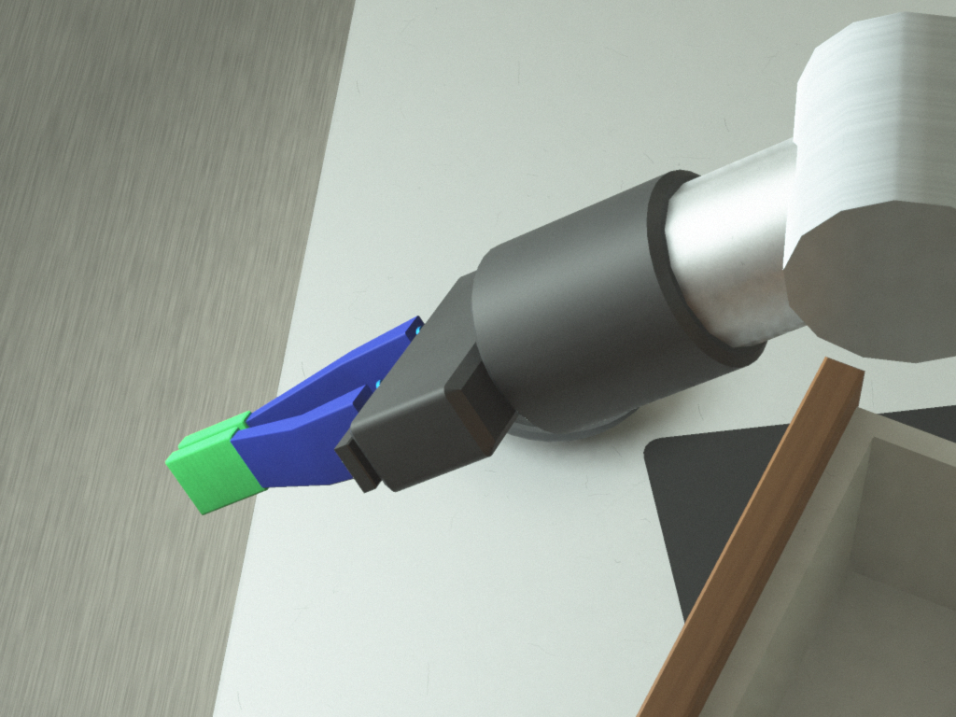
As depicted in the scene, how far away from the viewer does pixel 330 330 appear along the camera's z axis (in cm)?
152.6

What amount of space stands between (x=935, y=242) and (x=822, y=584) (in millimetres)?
102

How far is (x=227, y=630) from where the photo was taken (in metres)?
2.383

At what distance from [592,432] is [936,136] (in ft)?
1.829

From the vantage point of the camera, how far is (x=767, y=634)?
861 mm

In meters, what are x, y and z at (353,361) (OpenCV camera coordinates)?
(-0.042, 0.001, 1.086)

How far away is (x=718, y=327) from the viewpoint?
0.972 m

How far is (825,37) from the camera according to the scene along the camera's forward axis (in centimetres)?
166.1

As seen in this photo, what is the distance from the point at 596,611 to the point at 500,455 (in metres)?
0.096

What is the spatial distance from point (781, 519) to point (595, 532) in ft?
1.930

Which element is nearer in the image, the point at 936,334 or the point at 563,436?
the point at 936,334

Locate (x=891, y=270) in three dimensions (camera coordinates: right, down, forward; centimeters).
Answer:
(11.8, -2.5, 92.4)

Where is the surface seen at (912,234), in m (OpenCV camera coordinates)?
(0.123, -0.035, 0.911)

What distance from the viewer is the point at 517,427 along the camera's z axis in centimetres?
145.6

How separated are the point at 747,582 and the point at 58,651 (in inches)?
61.70

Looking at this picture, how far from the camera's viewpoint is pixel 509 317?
99.9cm

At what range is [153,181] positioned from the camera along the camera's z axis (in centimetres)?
266.8

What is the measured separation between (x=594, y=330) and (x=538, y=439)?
48.2 cm

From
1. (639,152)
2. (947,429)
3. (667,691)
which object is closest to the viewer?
(667,691)

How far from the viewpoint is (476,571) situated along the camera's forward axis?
143.9cm

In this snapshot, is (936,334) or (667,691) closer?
(667,691)

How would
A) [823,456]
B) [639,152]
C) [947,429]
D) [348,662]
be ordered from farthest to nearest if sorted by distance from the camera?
[639,152] → [947,429] → [348,662] → [823,456]
